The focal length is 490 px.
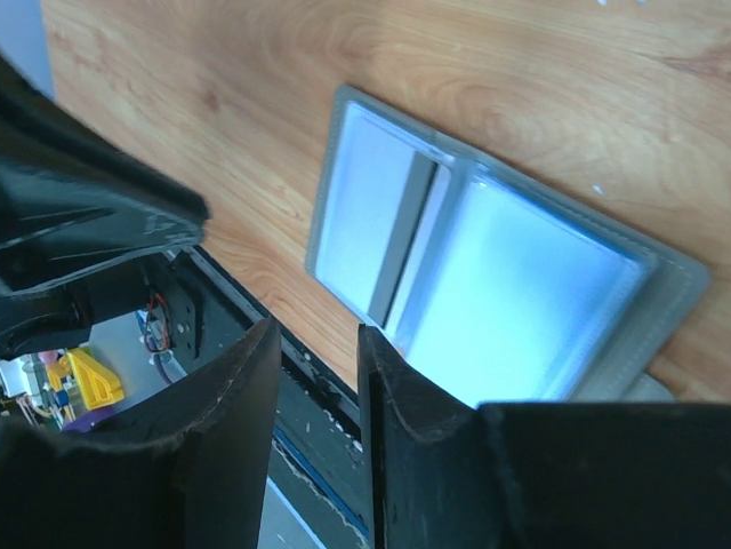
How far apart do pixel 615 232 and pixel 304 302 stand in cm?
18.3

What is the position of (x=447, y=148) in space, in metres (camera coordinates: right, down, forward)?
(0.030, -0.047, 0.183)

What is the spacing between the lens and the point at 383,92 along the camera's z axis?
207 millimetres

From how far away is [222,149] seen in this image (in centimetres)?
31.0

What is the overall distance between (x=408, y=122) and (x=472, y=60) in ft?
0.107

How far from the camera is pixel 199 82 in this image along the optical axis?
1.013 ft

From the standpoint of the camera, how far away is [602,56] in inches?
5.78

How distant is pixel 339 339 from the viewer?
0.917ft

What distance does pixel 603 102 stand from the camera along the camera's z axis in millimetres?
150

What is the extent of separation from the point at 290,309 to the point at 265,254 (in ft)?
0.127

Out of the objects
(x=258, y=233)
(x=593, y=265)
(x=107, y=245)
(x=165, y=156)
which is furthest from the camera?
(x=165, y=156)

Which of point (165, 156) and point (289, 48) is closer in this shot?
point (289, 48)

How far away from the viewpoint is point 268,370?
13.1cm

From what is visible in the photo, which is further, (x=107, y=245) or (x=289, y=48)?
(x=289, y=48)

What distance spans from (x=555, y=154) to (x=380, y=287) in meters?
0.094

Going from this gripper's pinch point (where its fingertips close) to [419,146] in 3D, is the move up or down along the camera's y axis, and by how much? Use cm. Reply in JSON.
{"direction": "up", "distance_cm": 6.6}

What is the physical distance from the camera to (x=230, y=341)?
0.384m

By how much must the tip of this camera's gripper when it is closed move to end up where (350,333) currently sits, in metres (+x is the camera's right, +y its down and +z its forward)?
(0.006, 0.015, 0.121)

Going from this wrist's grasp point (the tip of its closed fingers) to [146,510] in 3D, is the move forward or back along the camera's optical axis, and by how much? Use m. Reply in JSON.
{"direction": "back", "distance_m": 0.095}

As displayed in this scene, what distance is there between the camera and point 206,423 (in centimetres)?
7.4

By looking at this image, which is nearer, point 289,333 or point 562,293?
point 562,293

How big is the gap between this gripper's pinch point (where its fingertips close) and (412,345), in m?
0.081

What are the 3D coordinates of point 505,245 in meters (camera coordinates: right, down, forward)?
(0.048, -0.010, 0.173)

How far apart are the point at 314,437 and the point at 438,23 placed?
0.853ft

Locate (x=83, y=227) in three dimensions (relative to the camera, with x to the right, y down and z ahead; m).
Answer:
(-0.114, -0.019, 0.190)

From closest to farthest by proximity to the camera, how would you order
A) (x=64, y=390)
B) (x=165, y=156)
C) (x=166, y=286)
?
(x=165, y=156)
(x=166, y=286)
(x=64, y=390)

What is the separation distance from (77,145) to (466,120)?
0.481 feet
